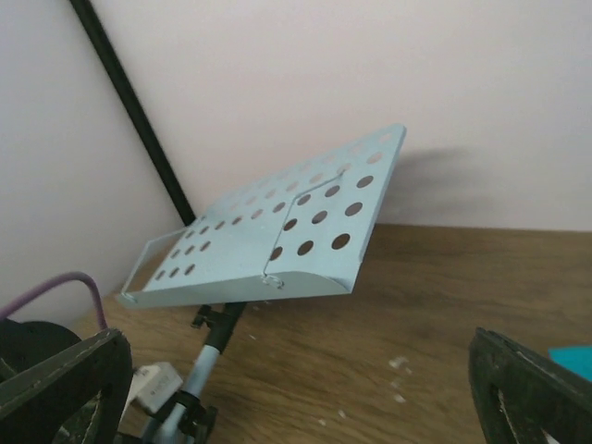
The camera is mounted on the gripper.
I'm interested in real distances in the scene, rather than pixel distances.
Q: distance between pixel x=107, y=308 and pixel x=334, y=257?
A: 59.6cm
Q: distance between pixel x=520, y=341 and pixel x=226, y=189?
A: 65.3cm
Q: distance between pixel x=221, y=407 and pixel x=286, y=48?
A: 53.4cm
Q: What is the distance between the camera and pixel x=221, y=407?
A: 44.1cm
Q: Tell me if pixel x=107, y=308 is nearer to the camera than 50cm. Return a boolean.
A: false
